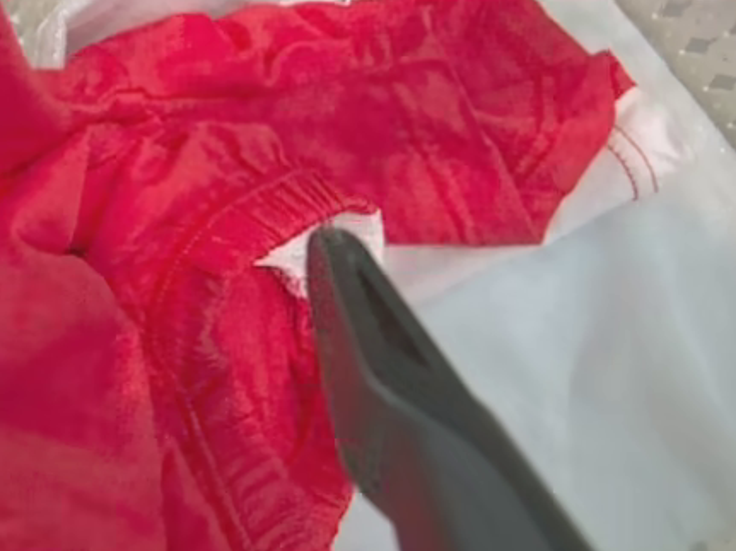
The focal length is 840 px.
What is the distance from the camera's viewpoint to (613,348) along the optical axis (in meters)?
0.278

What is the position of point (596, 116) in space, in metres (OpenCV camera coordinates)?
(0.062, -0.045, 0.257)

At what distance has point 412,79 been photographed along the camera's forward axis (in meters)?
0.245

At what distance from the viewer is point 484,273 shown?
0.268 metres

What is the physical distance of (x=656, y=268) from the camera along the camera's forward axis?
279 millimetres

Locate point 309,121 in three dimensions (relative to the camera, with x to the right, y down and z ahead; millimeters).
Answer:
(-15, -42, 233)

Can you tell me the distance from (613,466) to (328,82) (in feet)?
0.459

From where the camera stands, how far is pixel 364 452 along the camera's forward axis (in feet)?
0.296

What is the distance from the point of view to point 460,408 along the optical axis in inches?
3.28

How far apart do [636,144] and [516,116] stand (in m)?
0.042

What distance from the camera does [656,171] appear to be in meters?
0.278

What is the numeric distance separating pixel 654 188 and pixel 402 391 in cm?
21.2

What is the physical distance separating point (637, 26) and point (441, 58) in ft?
0.206

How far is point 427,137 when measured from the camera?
24.7cm

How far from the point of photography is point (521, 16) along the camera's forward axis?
0.254 metres

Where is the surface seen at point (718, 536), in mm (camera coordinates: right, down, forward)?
(95, 73, 276)
